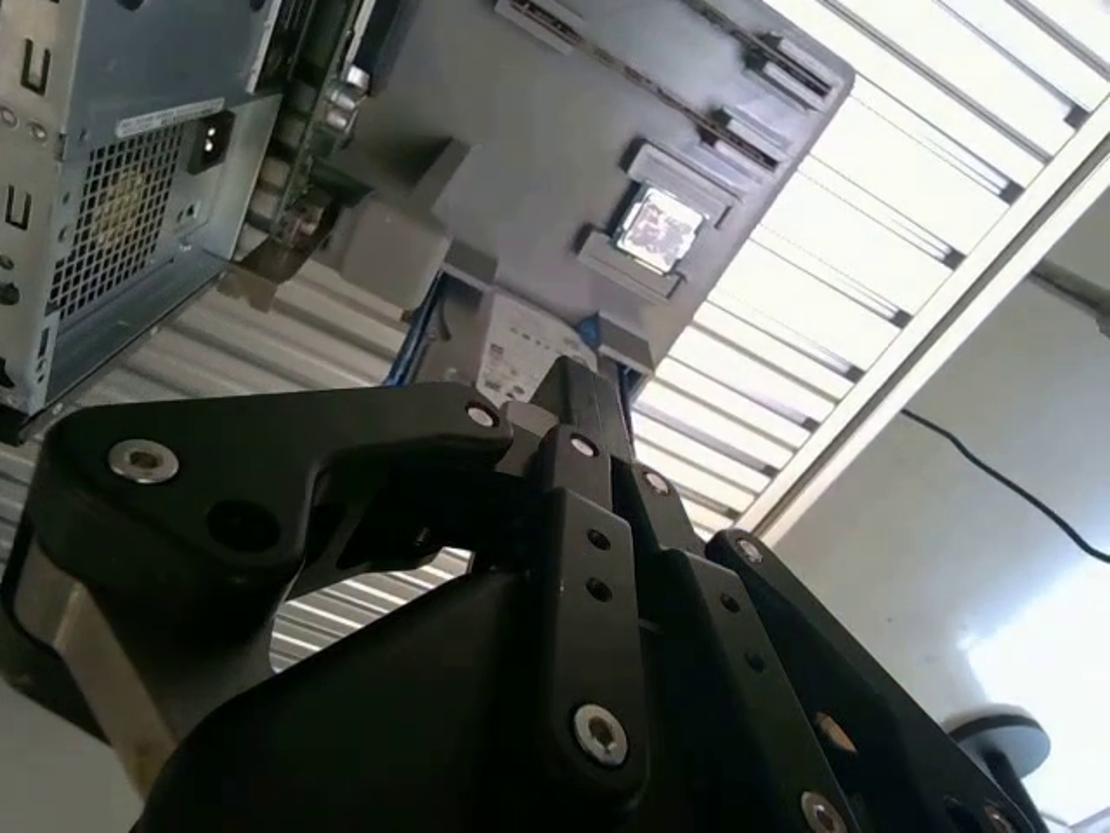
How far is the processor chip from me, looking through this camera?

approx. 13.1 inches

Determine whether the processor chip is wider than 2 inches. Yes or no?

no

